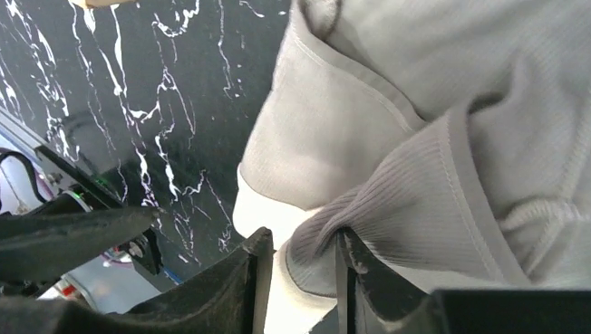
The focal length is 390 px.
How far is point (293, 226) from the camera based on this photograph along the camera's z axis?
211 mm

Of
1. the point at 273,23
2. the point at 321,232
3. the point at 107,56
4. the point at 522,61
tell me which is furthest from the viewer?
the point at 107,56

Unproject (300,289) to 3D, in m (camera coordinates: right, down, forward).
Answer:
(0.002, 0.048, 0.152)

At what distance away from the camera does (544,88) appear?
0.11 m

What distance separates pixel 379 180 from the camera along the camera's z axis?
0.432 ft

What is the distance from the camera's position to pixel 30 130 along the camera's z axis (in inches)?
18.04

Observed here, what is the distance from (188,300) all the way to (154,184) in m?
0.26

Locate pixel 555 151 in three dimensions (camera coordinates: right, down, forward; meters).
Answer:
(0.078, -0.005, 0.113)

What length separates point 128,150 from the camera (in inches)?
12.66

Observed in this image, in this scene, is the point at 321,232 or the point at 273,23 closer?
the point at 321,232

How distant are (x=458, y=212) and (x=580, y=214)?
36mm

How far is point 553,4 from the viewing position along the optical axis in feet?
0.34

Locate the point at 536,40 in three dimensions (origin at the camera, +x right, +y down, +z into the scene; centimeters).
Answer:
(6.9, -3.6, 10.9)

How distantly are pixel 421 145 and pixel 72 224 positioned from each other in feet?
0.49

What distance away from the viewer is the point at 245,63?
19.0cm

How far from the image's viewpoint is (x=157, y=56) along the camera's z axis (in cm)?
23.3

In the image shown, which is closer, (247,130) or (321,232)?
(321,232)

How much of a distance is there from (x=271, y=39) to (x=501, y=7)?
9.3 centimetres

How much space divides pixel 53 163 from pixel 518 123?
0.47 meters

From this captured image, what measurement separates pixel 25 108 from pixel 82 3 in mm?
339

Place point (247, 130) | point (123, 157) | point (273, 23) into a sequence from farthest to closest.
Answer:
point (123, 157), point (247, 130), point (273, 23)

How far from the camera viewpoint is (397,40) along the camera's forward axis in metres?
0.14

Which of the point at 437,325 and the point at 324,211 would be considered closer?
the point at 437,325
